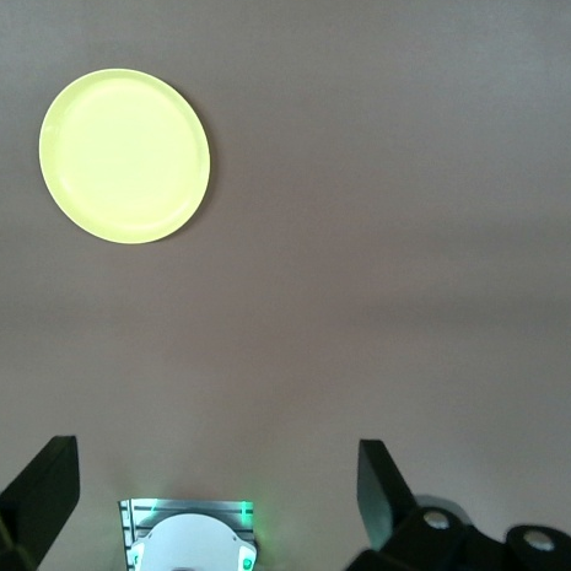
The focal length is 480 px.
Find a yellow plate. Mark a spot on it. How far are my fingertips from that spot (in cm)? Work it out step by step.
Where the fingertips would meet: pixel (223, 451), depth ≈ 16.4 cm
Yellow plate: pixel (124, 159), depth ≈ 52.8 cm
Ahead = object depth − fingertip depth = 52.8 − 16.4 = 36.4 cm
Right of the fingertips ≈ -13.4 cm
Down from the fingertips ≈ -19.3 cm
Distance = √(ahead² + right² + down²) = √(36.4² + (-13.4)² + (-19.3)²) = 43.3 cm
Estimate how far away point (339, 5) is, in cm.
47.5
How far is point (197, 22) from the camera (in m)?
0.483
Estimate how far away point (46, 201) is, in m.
0.549
